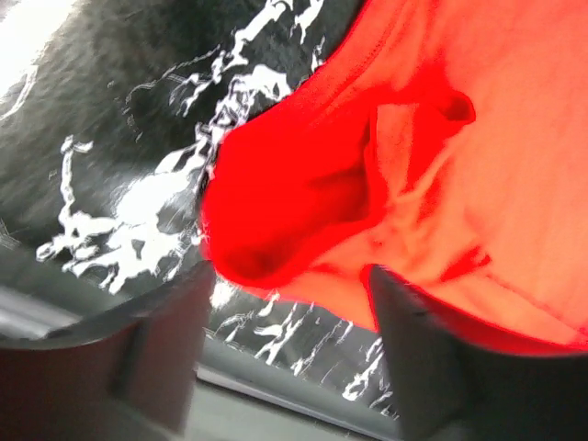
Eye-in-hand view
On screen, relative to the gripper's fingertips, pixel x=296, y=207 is higher.
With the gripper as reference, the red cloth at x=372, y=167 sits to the right.
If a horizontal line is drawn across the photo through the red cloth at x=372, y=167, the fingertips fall below it.
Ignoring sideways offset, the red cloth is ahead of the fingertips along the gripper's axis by 4 inches.
